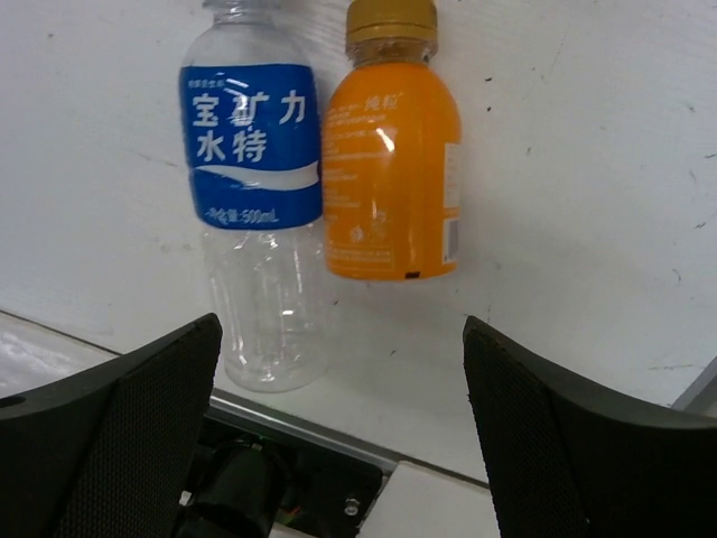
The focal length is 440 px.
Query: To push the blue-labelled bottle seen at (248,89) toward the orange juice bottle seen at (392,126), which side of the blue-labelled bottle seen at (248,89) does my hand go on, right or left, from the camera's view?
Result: Left.
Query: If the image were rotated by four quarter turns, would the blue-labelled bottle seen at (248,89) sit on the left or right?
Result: Left.
